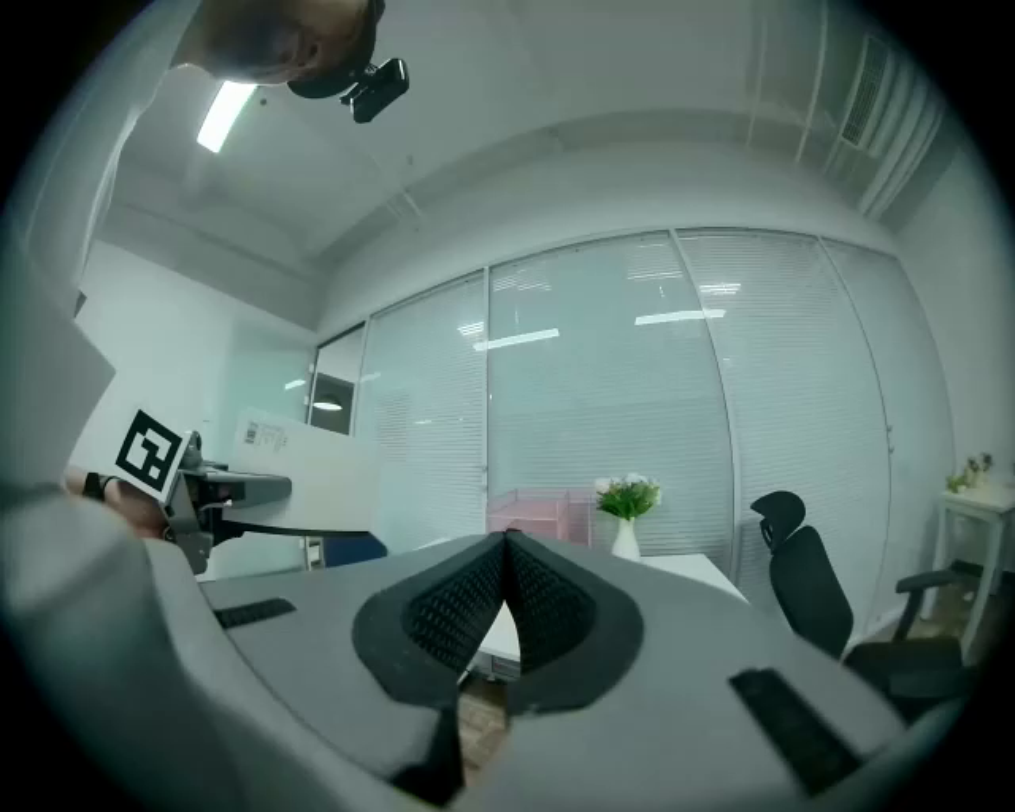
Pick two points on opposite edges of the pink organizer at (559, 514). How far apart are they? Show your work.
Physical size ≈ 42.7 cm
Edges: (489, 504), (588, 518)
Apparent size = sqrt((588 - 489)^2 + (518 - 504)^2) = 100 px
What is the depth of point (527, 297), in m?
1.270
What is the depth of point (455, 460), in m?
1.210
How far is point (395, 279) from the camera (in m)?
1.812
